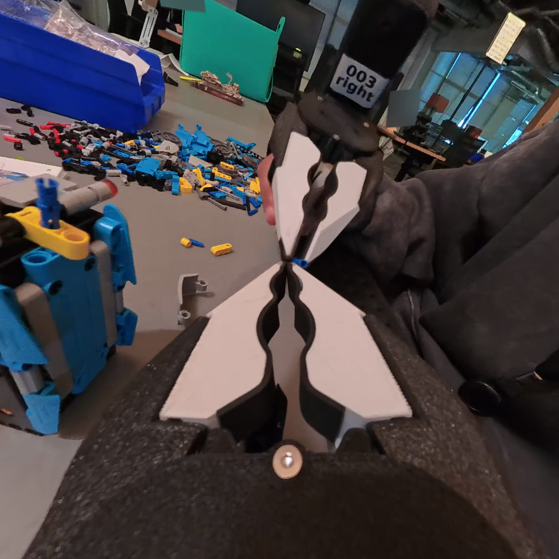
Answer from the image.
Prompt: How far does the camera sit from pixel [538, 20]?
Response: ~403.0 cm

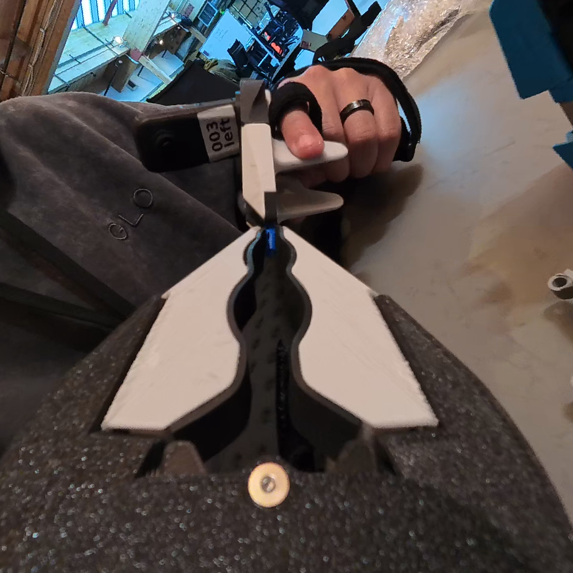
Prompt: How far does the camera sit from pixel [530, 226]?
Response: ~17.8 cm

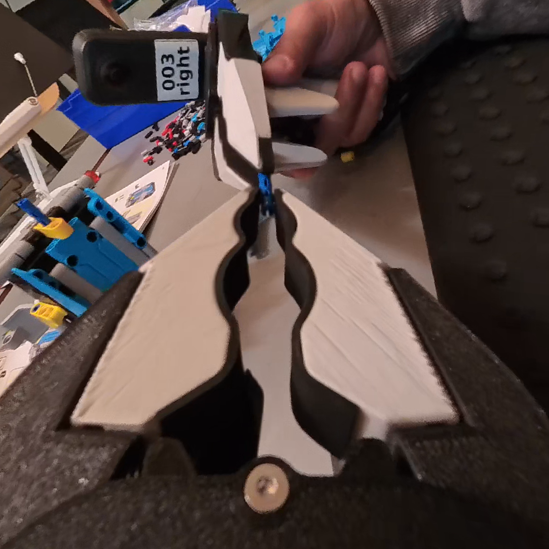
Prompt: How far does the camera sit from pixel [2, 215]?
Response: ~285.4 cm

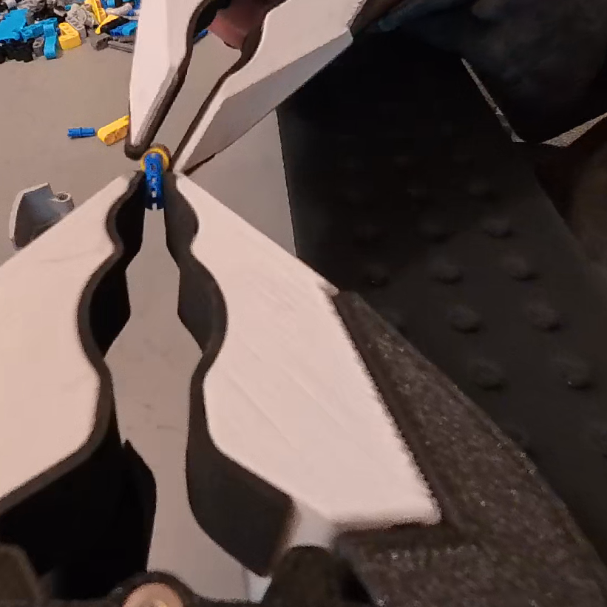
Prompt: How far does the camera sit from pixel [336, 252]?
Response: ~23.5 cm

